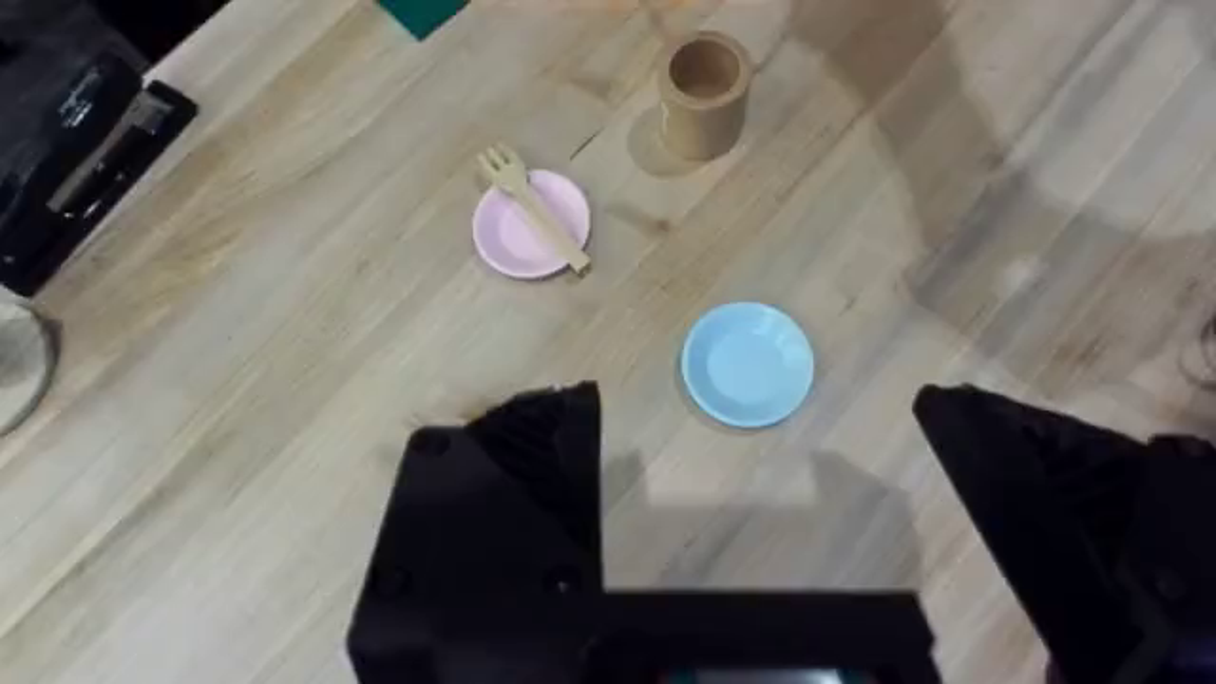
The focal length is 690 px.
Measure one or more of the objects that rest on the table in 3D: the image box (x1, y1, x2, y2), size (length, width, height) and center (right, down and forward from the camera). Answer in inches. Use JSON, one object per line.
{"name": "wooden cup", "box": [657, 32, 754, 162], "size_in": [2.4, 2.1, 2.3], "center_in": [2.5, -6.2, 18.1]}

